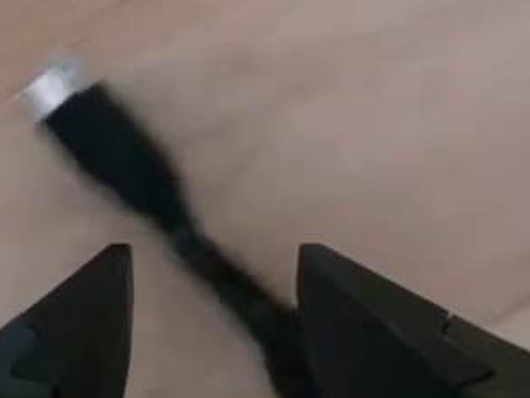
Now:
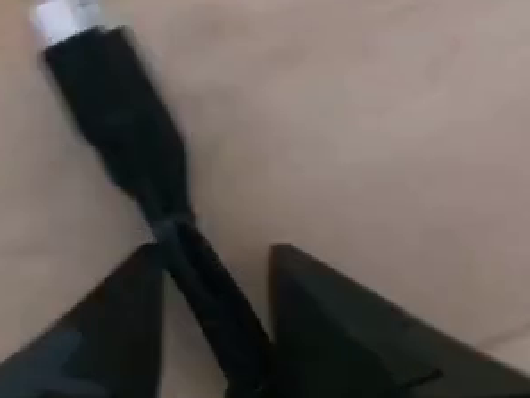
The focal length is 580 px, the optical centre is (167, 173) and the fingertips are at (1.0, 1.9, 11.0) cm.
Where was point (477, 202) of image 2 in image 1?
[466, 206]
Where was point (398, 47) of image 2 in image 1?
[396, 78]
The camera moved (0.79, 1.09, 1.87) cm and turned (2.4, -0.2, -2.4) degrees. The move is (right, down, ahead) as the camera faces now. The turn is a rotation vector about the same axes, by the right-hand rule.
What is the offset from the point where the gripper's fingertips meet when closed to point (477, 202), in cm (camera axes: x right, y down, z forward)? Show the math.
In image 1: (466, 206)
Lens distortion: small
Corrected for the turn = (466, 206) rotated by (-2.4, 0.2, 2.4) degrees = (468, 243)
Parallax in y = 243 - 202 = 41 px
Pixels from centre = 243 - 173 = 70 px
Depth = (focal length · move down - pixels from centre · move ahead) / parallax = (580 · 1.09 - 70 · 1.87) / 41 = (632.2 - 130.9) / 41 = 501.3 / 41 = 12.2 cm
Right of the camera = (x - centre x) · depth / focal length = (477 - 167) · 12.2 / 580 = 6.5 cm
Down from the camera = (y - centre y) · depth / focal length = (202 - 173) · 12.2 / 580 = 0.6 cm
Offset = (right, down, depth) - fingertips = (6.5, 0.6, 12.2) - (1.0, 1.9, 11.0) = (5.5, -1.3, 1.2) cm
Between the fingers? no
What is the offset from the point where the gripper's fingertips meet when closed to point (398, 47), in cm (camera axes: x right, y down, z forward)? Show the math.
In image 1: (396, 78)
Lens distortion: small
Corrected for the turn = (396, 78) rotated by (-2.4, 0.2, 2.4) degrees = (400, 112)
Parallax in y = 112 - 47 = 65 px
Pixels from centre = 112 - 173 = -61 px
Depth = (focal length · move down - pixels from centre · move ahead) / parallax = (580 · 1.09 - (-61) · 1.87) / 65 = (632.2 - (-114.07)) / 65 = 746.27 / 65 = 11.5 cm
Right of the camera = (x - centre x) · depth / focal length = (398 - 167) · 11.5 / 580 = 4.6 cm
Down from the camera = (y - centre y) · depth / focal length = (47 - 173) · 11.5 / 580 = -2.5 cm
Offset = (right, down, depth) - fingertips = (4.6, -2.5, 11.5) - (1.0, 1.9, 11.0) = (3.6, -4.4, 0.5) cm
Between the fingers? no
